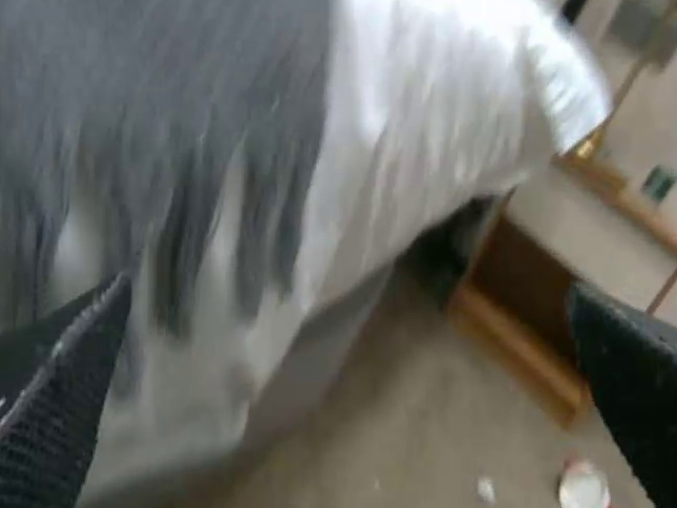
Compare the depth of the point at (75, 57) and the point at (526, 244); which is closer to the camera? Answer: The point at (75, 57)
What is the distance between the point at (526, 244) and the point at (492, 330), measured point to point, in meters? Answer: 0.23 meters
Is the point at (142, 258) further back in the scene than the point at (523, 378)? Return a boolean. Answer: False
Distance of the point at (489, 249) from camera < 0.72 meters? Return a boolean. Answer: False
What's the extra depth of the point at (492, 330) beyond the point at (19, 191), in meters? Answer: 1.25 meters
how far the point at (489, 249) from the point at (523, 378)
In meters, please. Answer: 0.30 meters
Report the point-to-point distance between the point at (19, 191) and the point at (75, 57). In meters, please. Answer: 0.04 meters
